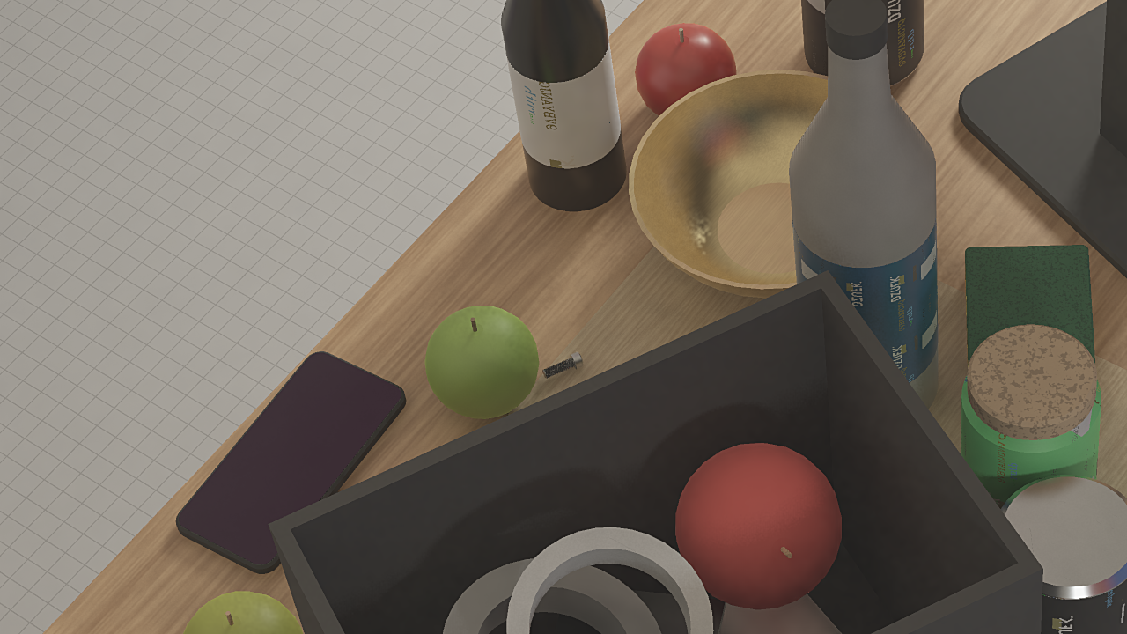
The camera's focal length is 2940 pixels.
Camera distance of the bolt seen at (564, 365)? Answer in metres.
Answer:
1.7 m
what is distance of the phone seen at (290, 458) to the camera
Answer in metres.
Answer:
1.7 m
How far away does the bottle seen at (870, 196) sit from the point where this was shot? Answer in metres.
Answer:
1.5 m
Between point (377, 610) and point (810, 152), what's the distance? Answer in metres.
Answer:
0.3 m
